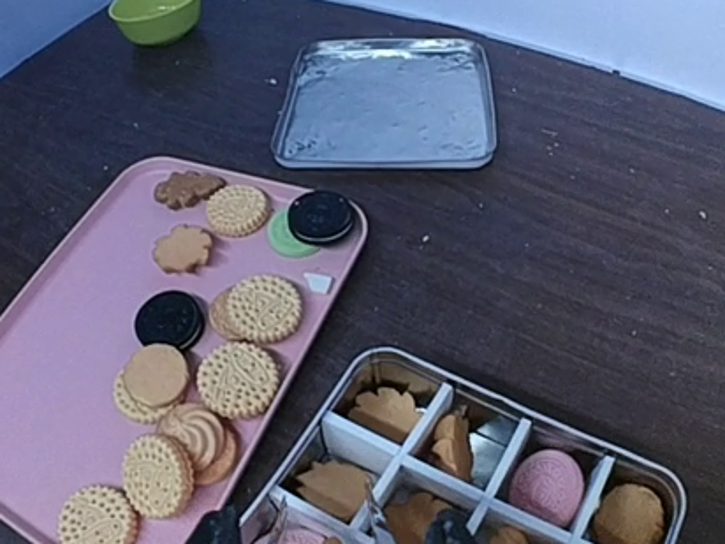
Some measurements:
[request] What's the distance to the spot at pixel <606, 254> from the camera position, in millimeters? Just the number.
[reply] 402
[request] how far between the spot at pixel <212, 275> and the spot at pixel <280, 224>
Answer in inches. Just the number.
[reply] 2.4
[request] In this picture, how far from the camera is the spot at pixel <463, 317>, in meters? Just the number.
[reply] 0.379
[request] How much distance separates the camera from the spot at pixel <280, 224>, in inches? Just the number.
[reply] 16.8
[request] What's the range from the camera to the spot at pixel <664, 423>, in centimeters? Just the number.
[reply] 32.0
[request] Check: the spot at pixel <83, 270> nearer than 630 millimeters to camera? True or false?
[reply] True.
